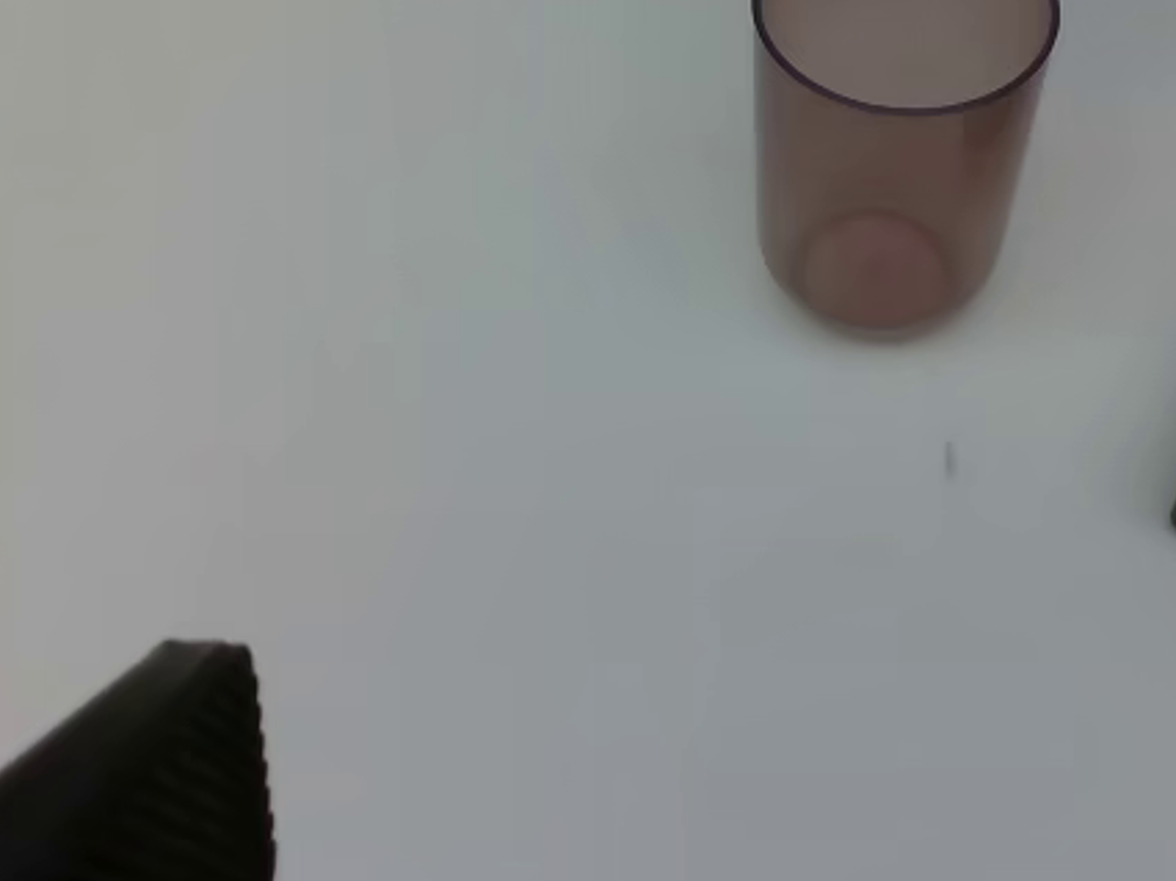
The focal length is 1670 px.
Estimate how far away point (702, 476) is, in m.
0.426
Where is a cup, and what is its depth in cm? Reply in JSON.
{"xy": [901, 111], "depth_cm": 36.4}
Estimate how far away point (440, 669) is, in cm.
39.4
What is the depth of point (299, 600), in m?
0.406
